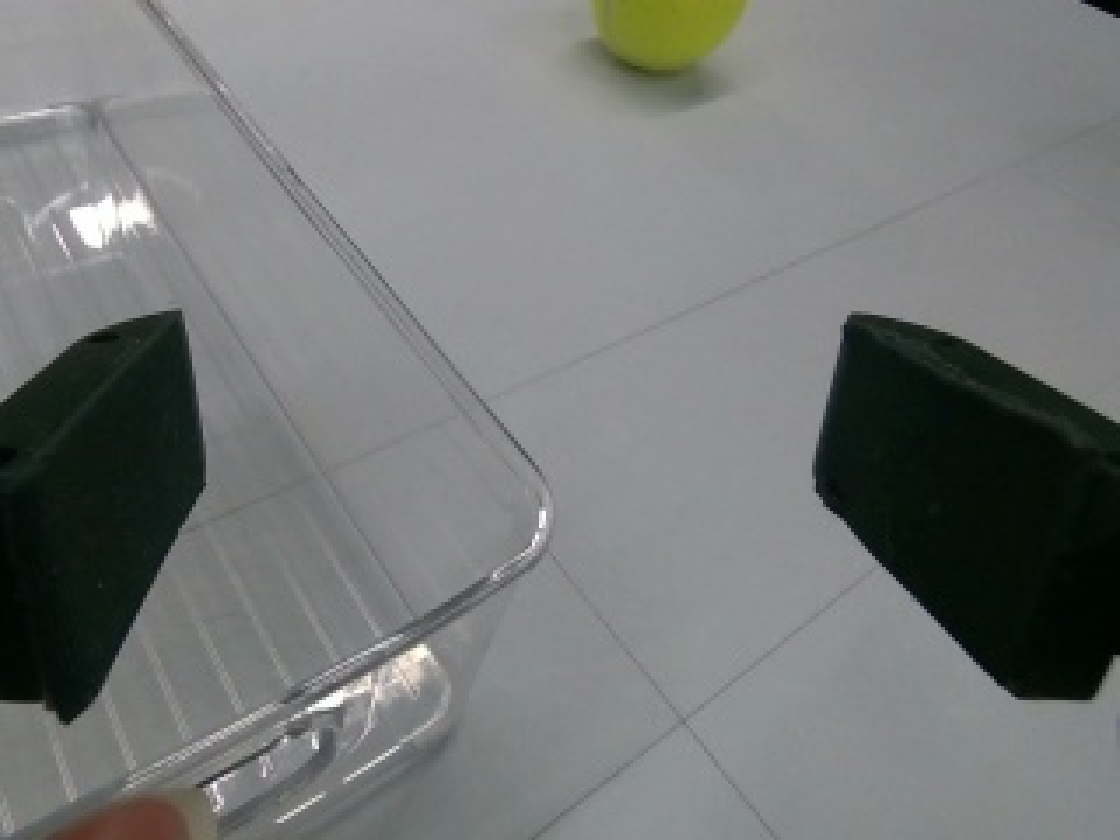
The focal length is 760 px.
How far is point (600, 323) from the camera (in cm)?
22.7
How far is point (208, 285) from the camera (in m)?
0.213
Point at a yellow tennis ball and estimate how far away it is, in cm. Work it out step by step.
Pixel: (656, 43)
Endpoints: (603, 36), (726, 36)
Size in the image = 726 - 603 = 123 px
Actual size ~ 5.1 cm
Distance = focal length * actual size / size in the image = 760 * 5.1 / 123 = 31.5 cm
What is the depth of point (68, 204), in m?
0.229
